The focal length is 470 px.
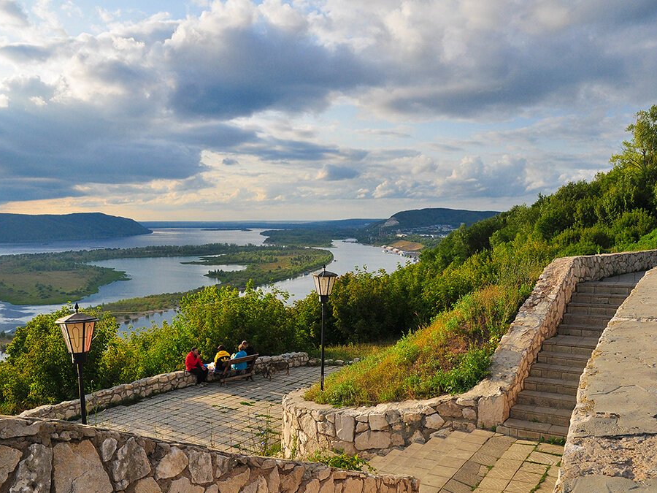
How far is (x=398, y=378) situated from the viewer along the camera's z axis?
695cm

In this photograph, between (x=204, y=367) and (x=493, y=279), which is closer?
(x=204, y=367)

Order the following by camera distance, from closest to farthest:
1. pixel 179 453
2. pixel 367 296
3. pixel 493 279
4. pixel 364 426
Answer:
pixel 179 453 < pixel 364 426 < pixel 493 279 < pixel 367 296

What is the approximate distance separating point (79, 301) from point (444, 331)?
66.8 m

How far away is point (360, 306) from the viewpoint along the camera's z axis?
1850cm

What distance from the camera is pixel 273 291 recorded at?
1549 cm

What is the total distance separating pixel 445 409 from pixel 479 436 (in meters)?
0.52

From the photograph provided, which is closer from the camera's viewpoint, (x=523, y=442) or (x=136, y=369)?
(x=523, y=442)

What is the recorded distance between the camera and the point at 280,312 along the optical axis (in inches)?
576

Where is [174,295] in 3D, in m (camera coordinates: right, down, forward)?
(-21.72, 6.89, 64.90)

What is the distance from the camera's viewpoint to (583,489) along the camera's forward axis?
97.2 inches

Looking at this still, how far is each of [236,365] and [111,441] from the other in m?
8.91

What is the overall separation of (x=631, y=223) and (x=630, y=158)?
21868mm

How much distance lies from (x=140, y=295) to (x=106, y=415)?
68.1 metres

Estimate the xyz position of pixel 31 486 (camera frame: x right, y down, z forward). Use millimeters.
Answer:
(-1133, 917, 1743)

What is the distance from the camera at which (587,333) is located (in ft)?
24.9

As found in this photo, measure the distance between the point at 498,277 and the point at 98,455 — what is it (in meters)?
10.3

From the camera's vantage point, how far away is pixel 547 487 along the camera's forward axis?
421cm

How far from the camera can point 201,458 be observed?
2373mm

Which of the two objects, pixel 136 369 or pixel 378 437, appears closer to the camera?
pixel 378 437

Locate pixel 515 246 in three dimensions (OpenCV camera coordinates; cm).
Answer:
(883, 1, 2250)

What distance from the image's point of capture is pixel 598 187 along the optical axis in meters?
34.3

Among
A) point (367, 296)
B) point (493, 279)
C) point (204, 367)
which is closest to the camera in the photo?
point (204, 367)
